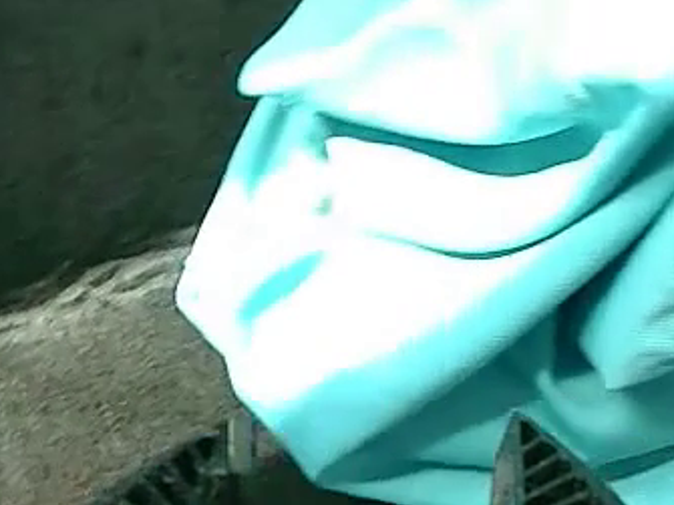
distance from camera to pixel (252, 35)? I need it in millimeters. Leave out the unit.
295
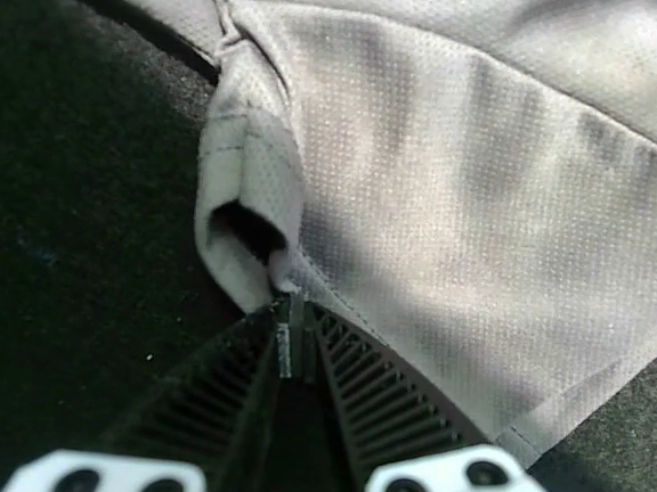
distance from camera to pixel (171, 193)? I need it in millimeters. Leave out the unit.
137
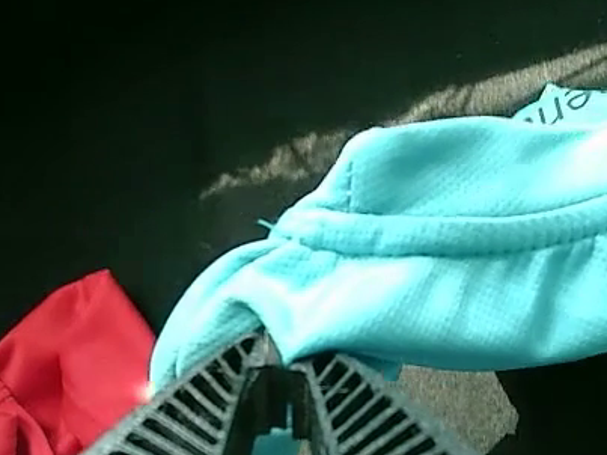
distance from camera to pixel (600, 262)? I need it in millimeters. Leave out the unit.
149
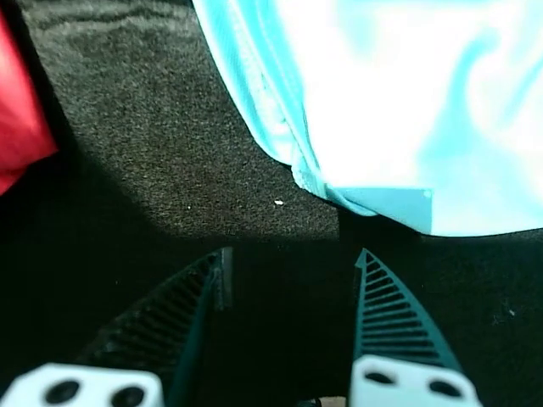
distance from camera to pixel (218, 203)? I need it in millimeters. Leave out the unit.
167
